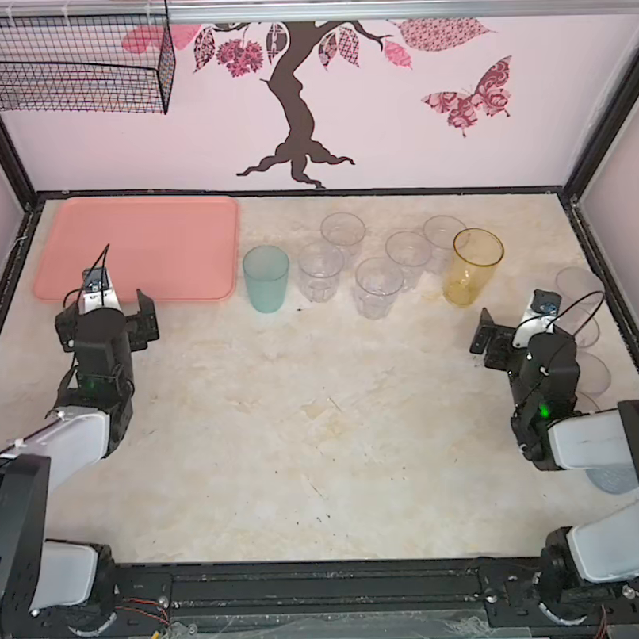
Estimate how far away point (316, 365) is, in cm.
98.1
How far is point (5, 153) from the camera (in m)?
1.135
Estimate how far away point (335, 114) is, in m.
1.149
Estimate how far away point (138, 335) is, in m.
0.832
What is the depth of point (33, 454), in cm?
49.2
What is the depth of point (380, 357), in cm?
99.2
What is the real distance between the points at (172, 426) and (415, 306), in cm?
48.1
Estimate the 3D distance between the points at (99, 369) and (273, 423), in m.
0.339
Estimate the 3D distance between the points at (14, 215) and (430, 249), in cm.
87.2
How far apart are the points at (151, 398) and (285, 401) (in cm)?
22.0
